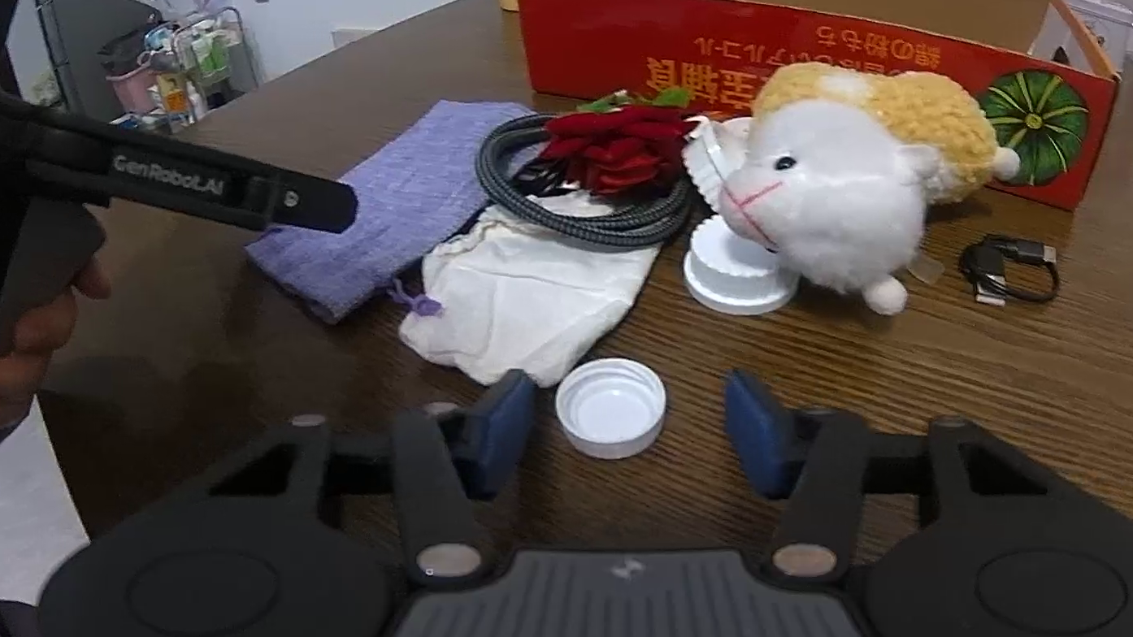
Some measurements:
Q: Looking at the front of a transparency of this image, is the plush hamster on the left or right of the small white bottle cap at (610, 418)?
A: right
Q: Sweeping sideways from the photo's centre, which direction gets you to the plush hamster before you hit the edge, right or left?
A: right
Q: Suppose the wider white lid got nudged directly toward the white cloth pouch. Would it move to the left or right in the image?
A: left
Q: To bring the wider white lid toward the white cloth pouch, should the gripper drag it leftward in the image?
A: yes
